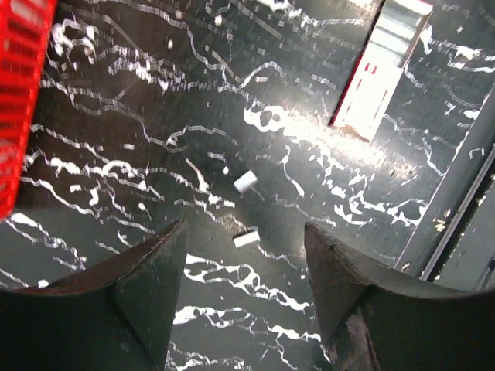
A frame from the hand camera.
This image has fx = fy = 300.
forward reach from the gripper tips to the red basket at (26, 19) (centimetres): 17
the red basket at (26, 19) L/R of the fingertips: left
